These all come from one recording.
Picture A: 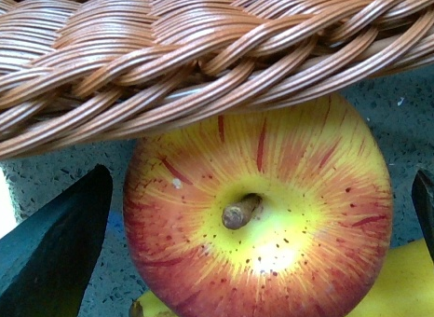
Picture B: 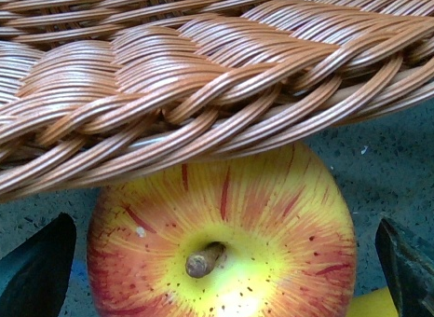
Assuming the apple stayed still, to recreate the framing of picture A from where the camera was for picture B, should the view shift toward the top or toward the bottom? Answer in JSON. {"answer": "toward the bottom"}
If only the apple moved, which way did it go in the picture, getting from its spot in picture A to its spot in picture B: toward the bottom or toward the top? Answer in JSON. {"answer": "toward the bottom"}
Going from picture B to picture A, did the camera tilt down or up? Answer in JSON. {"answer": "down"}
